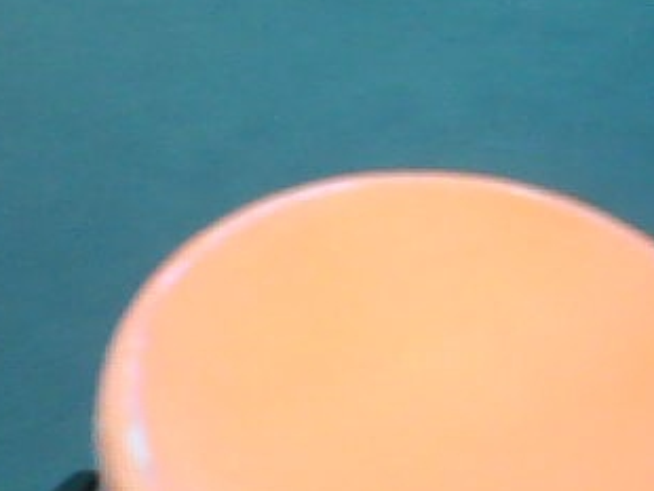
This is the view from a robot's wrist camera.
The distance between the camera and the smooth orange plastic cylinder at (441, 454) comes out to 76 millimetres.
In camera coordinates, point (104, 361) has a depth of 534 millimetres.
From the camera's viewpoint, the farther of point (256, 112) and point (190, 325) is point (256, 112).
The camera depth at point (275, 163) is 641 millimetres.
